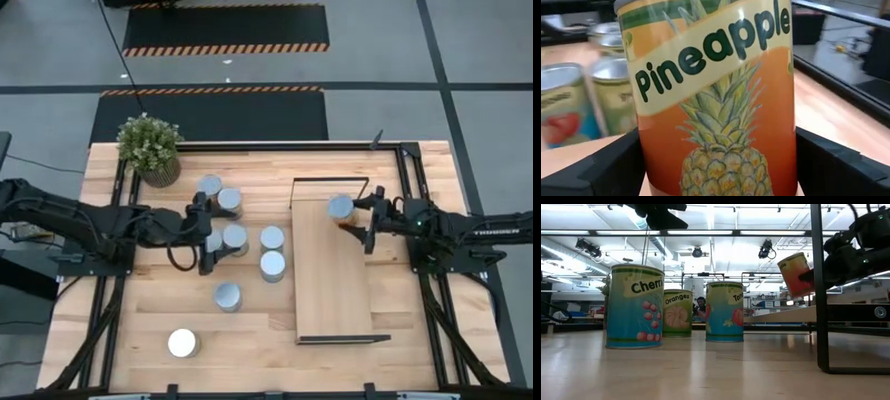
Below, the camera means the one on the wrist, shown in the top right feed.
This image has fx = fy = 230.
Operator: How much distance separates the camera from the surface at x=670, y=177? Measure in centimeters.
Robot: 7.9
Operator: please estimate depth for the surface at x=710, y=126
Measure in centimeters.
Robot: 7.2
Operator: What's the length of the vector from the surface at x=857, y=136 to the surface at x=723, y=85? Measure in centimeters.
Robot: 31.3
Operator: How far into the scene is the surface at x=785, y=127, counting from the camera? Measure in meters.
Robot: 0.083
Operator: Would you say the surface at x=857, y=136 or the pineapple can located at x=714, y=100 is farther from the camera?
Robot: surface at x=857, y=136
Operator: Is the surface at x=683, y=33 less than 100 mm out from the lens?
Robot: Yes
